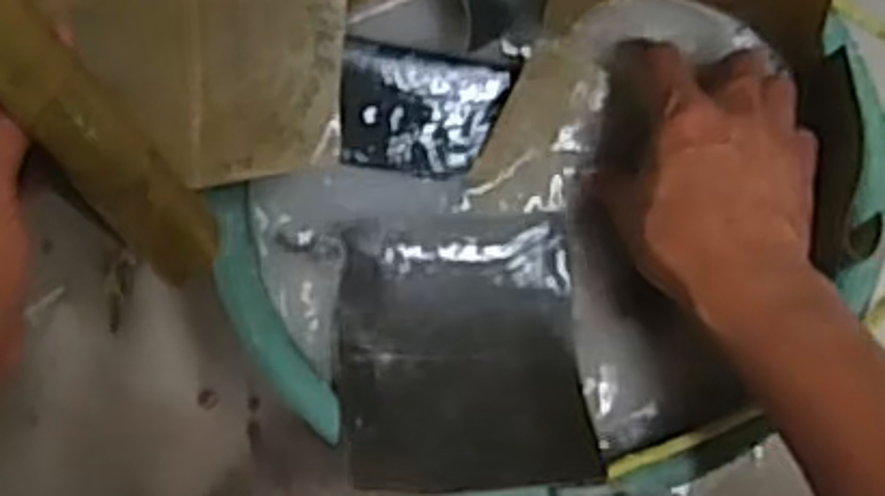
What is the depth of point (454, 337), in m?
0.560
